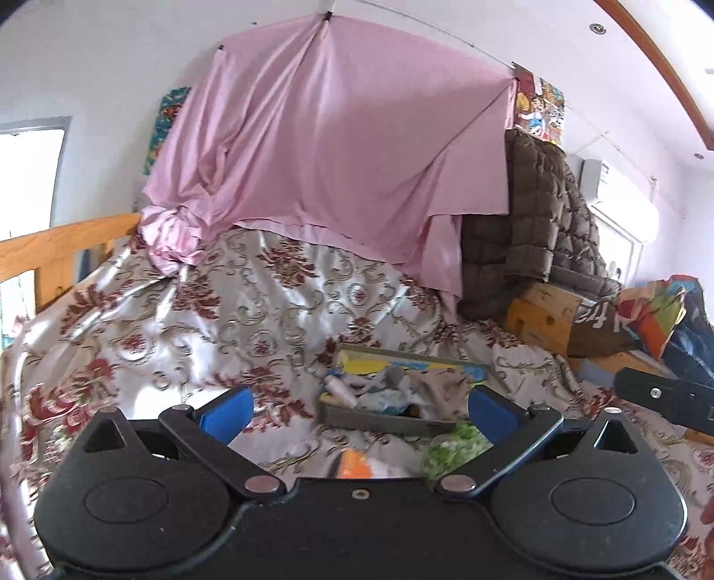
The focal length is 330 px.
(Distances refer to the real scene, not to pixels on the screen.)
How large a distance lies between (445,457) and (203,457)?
399 millimetres

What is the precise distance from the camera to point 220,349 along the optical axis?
21.95 inches

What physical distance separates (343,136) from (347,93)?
0.189 metres

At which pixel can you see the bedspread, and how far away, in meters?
(268, 312), 0.685 meters

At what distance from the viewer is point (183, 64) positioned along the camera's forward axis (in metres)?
0.916

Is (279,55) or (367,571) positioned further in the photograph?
(279,55)

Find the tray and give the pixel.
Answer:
[379,420]

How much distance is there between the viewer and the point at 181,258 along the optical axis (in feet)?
2.424

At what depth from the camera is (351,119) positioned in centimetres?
109.8

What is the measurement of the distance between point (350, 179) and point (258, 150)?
0.350 m

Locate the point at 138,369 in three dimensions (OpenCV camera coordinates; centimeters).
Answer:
(-26.1, 7.2, 32.2)

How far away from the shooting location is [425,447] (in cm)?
46.7

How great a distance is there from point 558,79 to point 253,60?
156.2 cm

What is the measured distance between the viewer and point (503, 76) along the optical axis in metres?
1.181

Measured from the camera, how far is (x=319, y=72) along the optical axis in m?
1.007

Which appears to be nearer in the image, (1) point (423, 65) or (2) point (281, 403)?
(2) point (281, 403)

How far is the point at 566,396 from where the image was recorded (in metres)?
0.539

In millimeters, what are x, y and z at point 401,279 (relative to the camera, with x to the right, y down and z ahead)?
(112, -77, 913)

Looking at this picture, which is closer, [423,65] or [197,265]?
[197,265]
